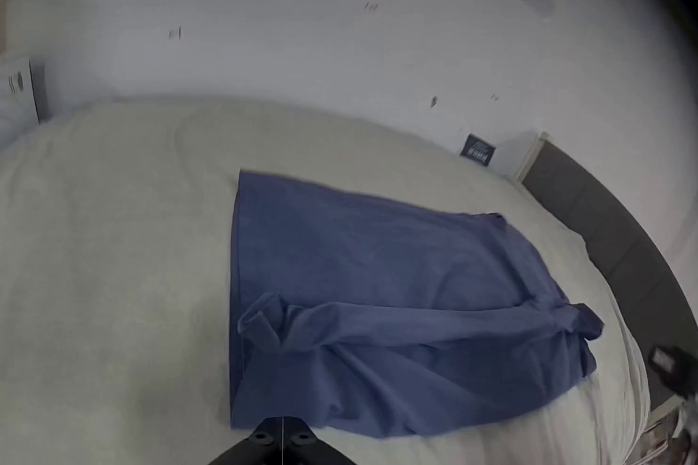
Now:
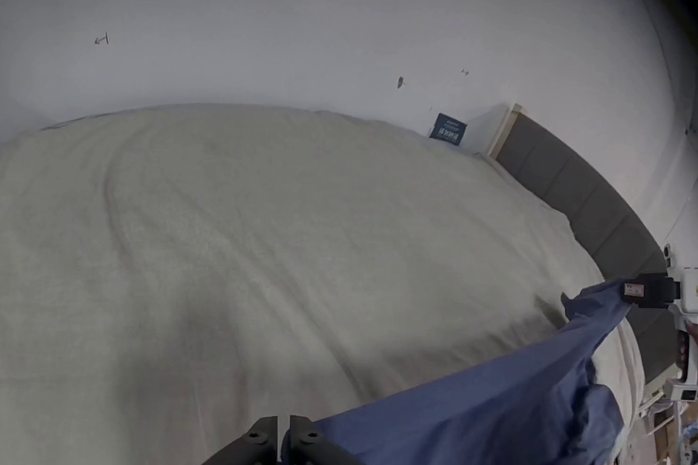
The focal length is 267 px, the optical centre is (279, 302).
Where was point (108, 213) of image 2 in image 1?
[160, 154]
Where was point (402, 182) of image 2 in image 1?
[418, 176]
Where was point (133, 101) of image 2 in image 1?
[189, 87]
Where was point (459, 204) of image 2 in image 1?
[472, 203]
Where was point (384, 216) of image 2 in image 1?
[394, 193]
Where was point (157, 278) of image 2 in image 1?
[192, 196]
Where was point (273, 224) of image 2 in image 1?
[294, 179]
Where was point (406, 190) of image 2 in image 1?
[421, 182]
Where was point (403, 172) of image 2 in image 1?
[422, 170]
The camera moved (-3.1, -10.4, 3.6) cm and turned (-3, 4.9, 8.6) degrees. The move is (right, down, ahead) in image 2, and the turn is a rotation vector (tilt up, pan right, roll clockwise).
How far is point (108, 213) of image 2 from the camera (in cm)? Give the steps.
Same point in image 1: (160, 154)
Lens distortion: too large to triangulate
Depth by eye ≈ 29.3 cm
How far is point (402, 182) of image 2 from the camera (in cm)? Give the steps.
Same point in image 1: (418, 176)
Lens distortion: too large to triangulate
Depth by eye ≈ 47.6 cm
